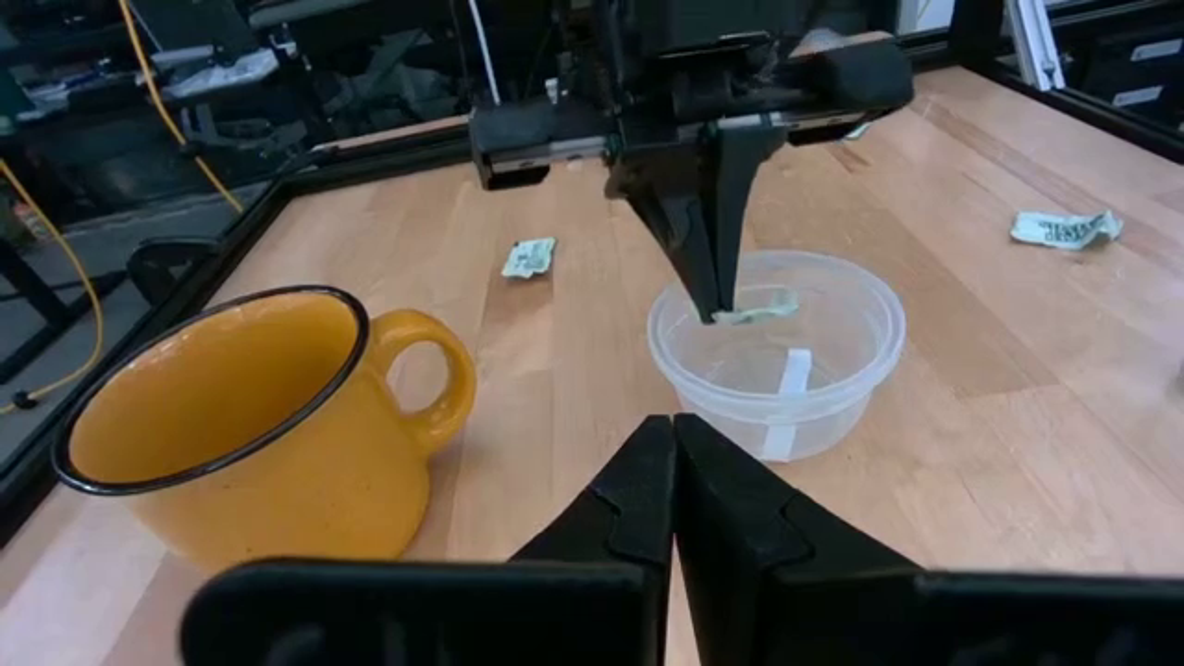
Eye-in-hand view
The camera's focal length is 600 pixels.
[INFO] closer to camera (the orange mug vs the white label strip @ column 800, row 361): The orange mug.
[INFO] dist the orange mug @ column 211, row 413 to the white label strip @ column 800, row 361: 28.1 cm.
[INFO] width of the orange mug: 13.4 cm.
